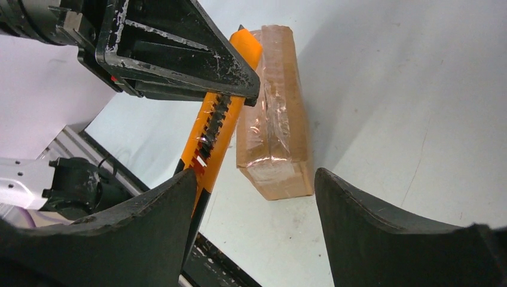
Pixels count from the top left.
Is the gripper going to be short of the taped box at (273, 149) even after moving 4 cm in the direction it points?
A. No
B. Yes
B.
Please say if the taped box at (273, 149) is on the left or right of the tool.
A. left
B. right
B.
